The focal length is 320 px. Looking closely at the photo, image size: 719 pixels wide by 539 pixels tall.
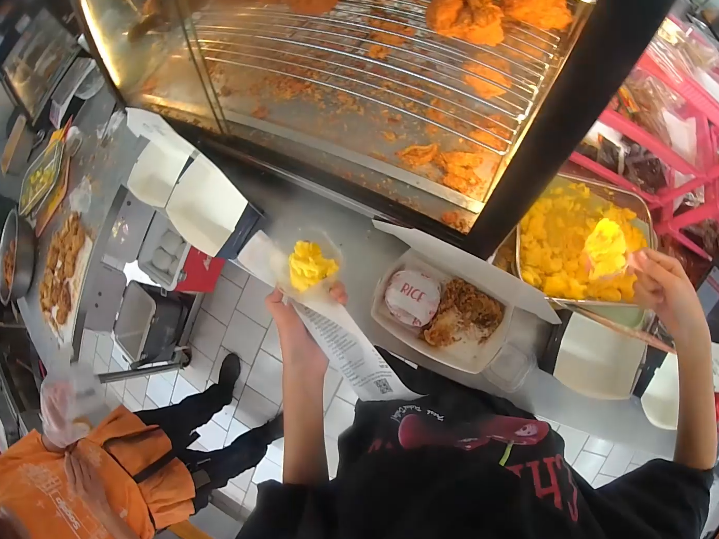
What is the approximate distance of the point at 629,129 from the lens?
31.4cm

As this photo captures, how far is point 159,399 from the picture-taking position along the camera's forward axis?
1532 mm

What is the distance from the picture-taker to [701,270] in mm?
396

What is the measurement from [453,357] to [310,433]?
248 mm

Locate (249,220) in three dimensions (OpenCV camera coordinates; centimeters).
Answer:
(-19.4, -8.3, 52.9)

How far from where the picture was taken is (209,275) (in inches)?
49.53

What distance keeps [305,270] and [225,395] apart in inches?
53.37

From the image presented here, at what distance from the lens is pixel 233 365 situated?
4.793 ft

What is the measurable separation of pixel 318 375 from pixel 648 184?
0.66 metres

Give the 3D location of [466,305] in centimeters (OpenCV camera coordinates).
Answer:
(16.6, 5.7, 47.7)

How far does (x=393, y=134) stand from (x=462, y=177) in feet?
0.39

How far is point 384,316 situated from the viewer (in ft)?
1.59

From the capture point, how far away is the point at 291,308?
0.35 m

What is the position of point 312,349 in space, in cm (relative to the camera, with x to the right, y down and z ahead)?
(-5.3, 8.8, 34.5)

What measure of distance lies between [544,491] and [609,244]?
25.0cm

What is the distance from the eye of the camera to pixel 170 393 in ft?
4.98

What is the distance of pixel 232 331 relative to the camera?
1447 mm

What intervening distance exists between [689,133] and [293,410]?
797mm
